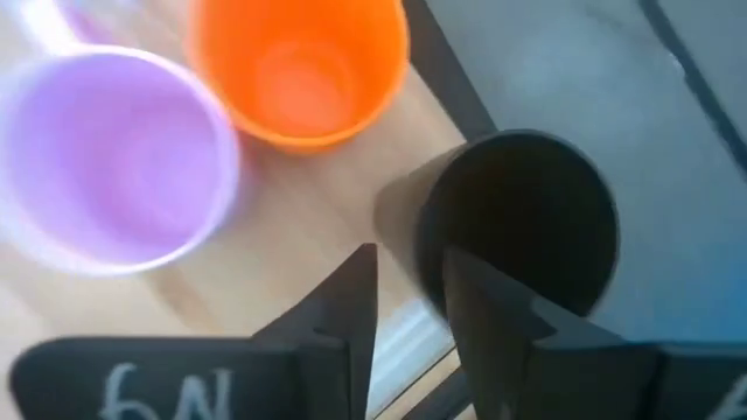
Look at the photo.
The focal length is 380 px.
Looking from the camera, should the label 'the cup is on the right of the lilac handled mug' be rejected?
No
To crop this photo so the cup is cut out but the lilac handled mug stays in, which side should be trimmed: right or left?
Right
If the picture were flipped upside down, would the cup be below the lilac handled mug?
Yes
